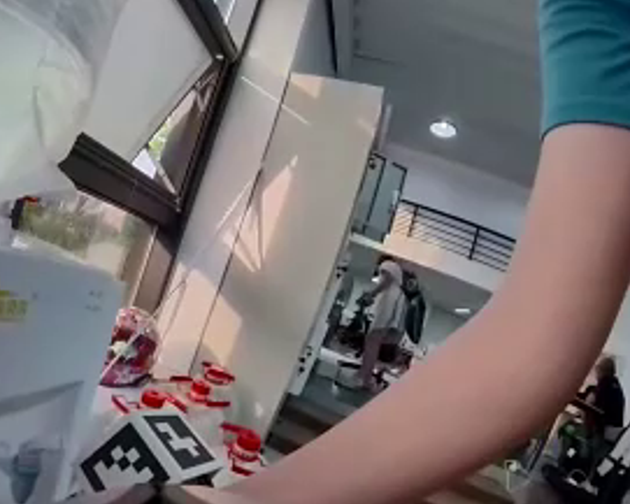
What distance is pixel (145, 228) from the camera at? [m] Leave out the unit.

1.48

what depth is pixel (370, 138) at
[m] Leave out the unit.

1.52

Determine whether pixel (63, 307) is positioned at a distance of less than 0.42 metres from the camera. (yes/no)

Yes.

